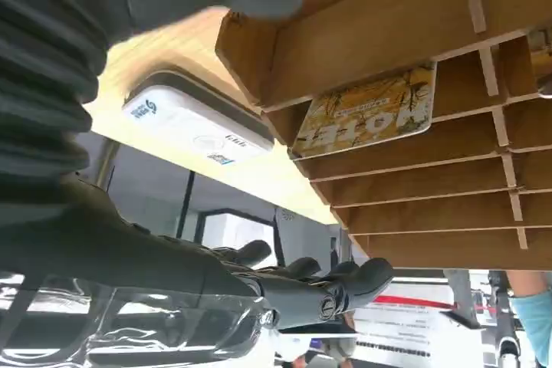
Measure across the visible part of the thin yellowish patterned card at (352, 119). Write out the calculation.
True size ≈ 5.4 cm
Edge pixels: (298, 136), (433, 95)
Size in pixels = sqrt((433 - 298)^2 + (136 - 95)^2) = 141 px
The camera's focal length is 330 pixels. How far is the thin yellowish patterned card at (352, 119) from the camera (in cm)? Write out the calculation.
Distance = focal length * true size / size in pixels = 330 * 5.4 / 141 = 12.6 cm
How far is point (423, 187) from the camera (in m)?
0.178
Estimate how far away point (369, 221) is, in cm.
21.7
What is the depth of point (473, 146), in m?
0.149
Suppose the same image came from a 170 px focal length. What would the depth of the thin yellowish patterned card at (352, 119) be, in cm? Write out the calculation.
Distance = focal length * true size / size in pixels = 170 * 5.4 / 141 = 6.5 cm
